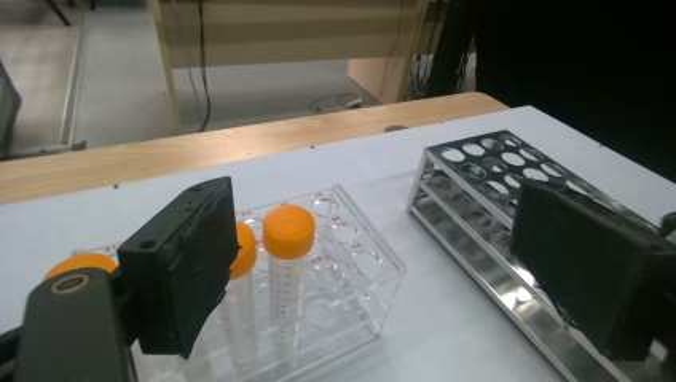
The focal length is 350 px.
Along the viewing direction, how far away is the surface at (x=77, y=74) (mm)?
about 1997 millimeters
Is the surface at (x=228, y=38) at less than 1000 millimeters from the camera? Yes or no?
no
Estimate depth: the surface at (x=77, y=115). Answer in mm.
about 1664 millimeters
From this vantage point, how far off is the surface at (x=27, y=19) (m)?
about 2.585 meters
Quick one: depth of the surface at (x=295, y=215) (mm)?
about 141 millimeters
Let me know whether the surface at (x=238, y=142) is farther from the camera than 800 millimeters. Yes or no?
no
